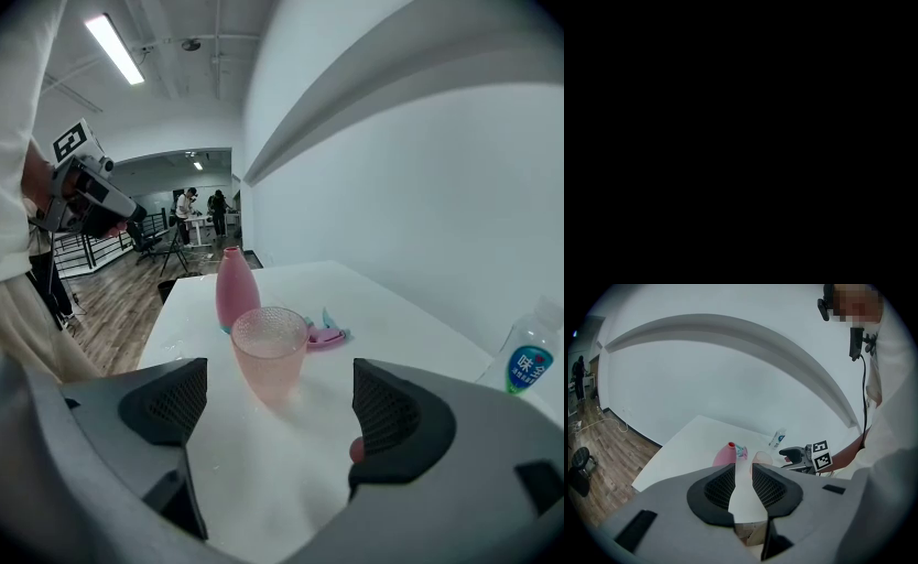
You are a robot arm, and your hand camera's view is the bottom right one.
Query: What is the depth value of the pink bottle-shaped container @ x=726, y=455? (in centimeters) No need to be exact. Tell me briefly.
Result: The camera sees the pink bottle-shaped container @ x=726, y=455 at a depth of 24 cm.
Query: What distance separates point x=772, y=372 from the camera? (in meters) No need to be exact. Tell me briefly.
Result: The range from the camera to point x=772, y=372 is 0.56 m.
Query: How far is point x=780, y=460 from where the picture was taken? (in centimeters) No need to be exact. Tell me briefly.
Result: The depth of point x=780, y=460 is 48 cm.
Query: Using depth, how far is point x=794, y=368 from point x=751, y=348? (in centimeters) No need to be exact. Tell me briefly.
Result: A straight line from point x=794, y=368 to point x=751, y=348 would be 38 cm long.
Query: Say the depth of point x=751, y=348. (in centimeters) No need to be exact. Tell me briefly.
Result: The depth of point x=751, y=348 is 49 cm.
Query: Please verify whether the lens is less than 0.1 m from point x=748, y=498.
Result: Nope
